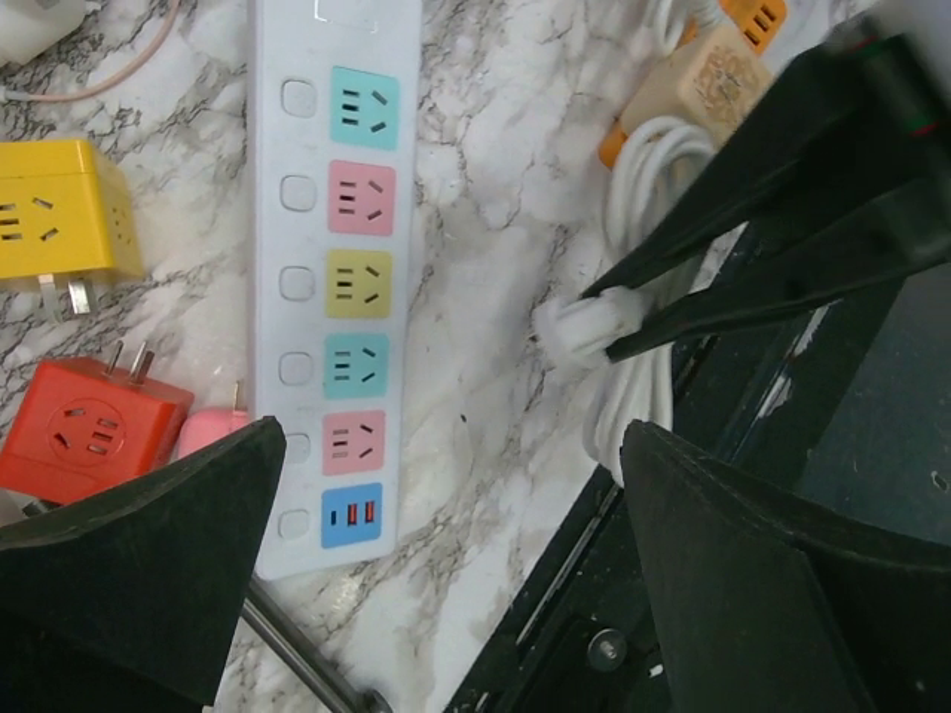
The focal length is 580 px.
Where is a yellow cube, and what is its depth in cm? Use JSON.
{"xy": [67, 223], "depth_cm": 25.7}
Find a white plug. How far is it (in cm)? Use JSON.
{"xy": [34, 25], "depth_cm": 27.7}
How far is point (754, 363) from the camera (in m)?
0.438
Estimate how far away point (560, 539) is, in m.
0.400
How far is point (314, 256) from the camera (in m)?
0.281
